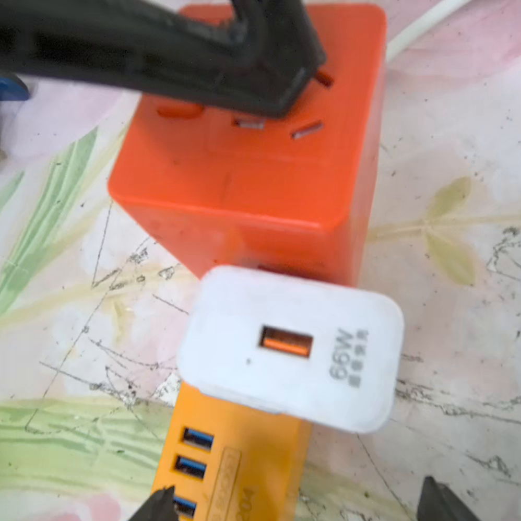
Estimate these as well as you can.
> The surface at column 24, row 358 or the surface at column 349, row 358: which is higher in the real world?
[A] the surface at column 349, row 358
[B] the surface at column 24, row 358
A
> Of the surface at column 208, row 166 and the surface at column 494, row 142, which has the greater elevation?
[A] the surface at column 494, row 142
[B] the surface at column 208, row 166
B
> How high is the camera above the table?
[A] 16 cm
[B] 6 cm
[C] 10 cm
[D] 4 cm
A
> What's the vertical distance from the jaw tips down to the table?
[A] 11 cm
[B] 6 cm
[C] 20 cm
B
